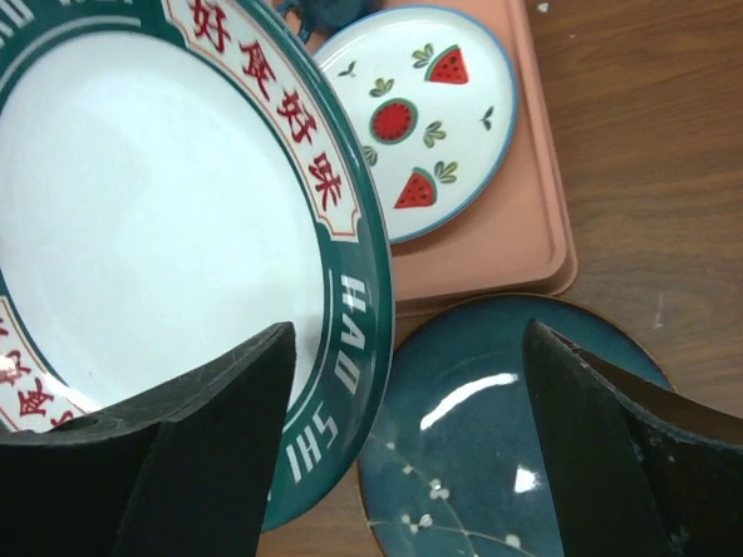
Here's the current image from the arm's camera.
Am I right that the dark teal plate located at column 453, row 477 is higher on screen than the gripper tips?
no
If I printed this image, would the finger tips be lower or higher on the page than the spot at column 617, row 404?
higher
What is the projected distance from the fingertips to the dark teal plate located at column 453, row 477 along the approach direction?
around 0.025 m
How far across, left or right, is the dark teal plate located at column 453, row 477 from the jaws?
0.030 m right
